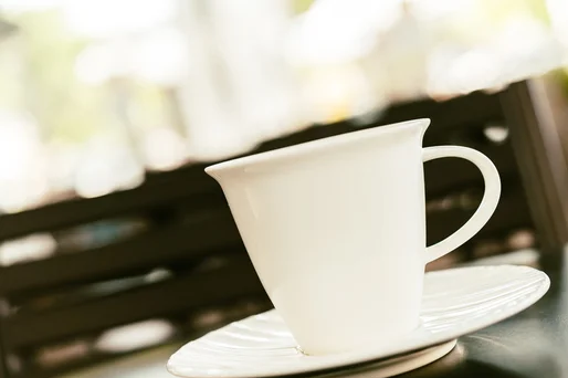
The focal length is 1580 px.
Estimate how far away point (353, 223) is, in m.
0.566
